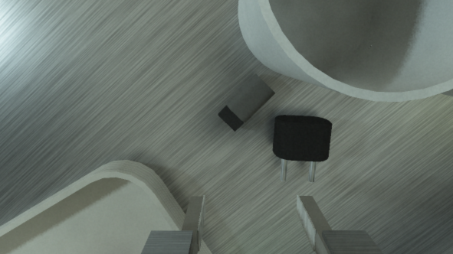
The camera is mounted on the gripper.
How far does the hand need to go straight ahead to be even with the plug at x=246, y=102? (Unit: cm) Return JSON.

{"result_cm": 4.9}

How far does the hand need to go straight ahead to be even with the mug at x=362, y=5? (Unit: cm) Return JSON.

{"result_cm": 5.7}

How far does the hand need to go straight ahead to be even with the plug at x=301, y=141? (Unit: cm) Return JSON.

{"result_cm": 3.5}

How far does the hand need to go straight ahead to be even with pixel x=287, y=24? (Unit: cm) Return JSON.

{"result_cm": 5.7}

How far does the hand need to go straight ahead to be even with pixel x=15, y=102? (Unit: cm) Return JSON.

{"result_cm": 6.0}

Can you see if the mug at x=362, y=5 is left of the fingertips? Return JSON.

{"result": false}

